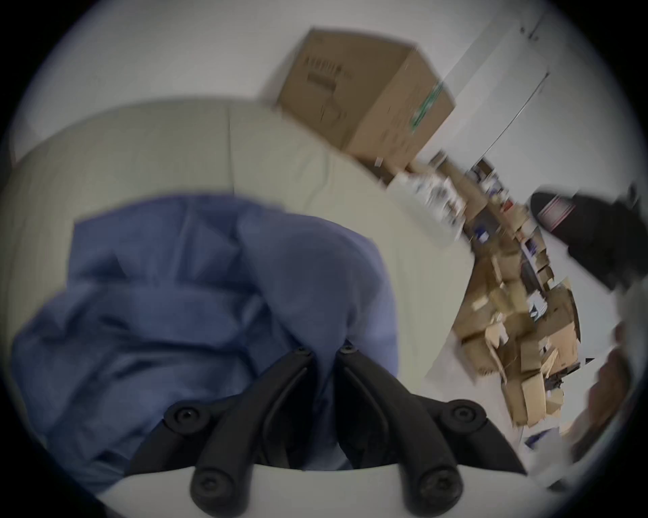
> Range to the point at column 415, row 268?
387mm
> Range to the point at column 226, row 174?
302mm
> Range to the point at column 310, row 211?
338mm
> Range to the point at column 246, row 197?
283mm
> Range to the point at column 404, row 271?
361mm
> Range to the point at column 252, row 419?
43mm
